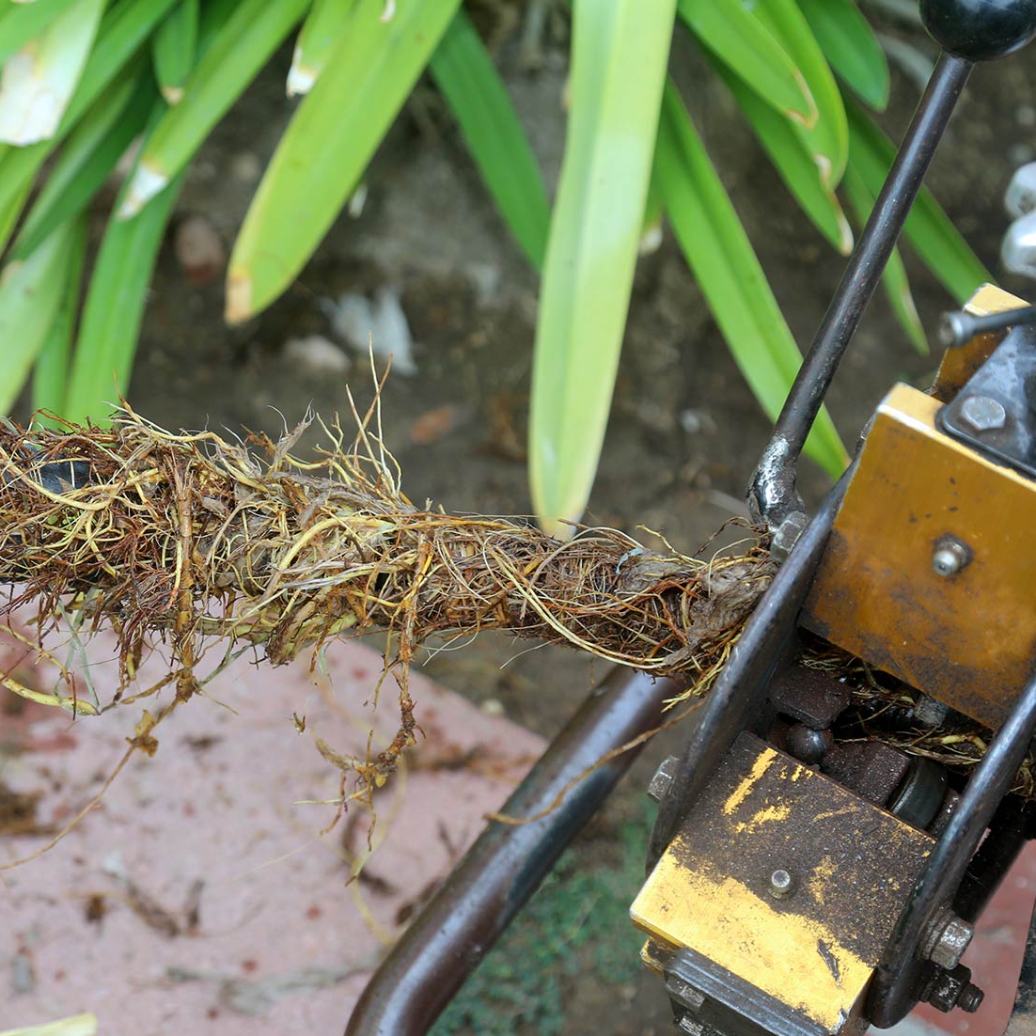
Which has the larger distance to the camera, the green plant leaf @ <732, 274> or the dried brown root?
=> green plant leaf
